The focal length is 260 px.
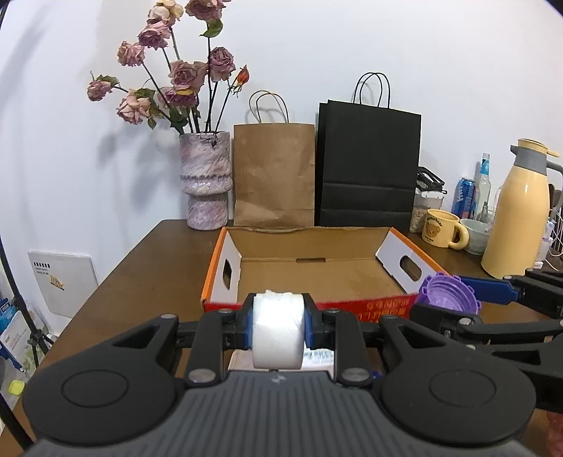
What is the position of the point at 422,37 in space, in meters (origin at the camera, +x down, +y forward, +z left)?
(-0.619, 0.552, -0.449)

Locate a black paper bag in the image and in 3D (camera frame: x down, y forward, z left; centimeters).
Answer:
[368, 169], at (-16.0, 60.6, -21.8)

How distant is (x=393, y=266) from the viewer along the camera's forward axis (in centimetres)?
45.9

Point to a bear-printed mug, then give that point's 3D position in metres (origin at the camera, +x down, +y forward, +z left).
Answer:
(442, 229), at (-0.014, 0.581, -0.417)

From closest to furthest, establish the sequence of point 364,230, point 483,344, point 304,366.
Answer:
1. point 483,344
2. point 304,366
3. point 364,230

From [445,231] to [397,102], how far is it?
1.290 ft

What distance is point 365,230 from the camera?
502 mm

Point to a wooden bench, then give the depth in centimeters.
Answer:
(148,267), 46.5 centimeters

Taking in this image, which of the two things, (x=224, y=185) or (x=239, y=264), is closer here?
(x=239, y=264)

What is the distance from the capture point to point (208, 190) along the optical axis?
23.58 inches

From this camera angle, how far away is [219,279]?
337 millimetres

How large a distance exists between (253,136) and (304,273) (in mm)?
378

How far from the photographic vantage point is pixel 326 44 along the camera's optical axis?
22.72 inches

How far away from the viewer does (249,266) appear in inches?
19.11

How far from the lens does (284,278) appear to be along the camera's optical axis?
45.4 centimetres

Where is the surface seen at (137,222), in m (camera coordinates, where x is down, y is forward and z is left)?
(-0.039, 0.753, 0.454)

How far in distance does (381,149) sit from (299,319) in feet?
1.935

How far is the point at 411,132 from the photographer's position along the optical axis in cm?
56.9

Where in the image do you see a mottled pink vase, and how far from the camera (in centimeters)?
[206, 181], 59.2 centimeters

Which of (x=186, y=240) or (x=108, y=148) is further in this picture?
(x=108, y=148)

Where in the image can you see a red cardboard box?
(310, 267)

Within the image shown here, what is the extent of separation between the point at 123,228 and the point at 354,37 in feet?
3.032

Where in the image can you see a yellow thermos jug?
(516, 211)
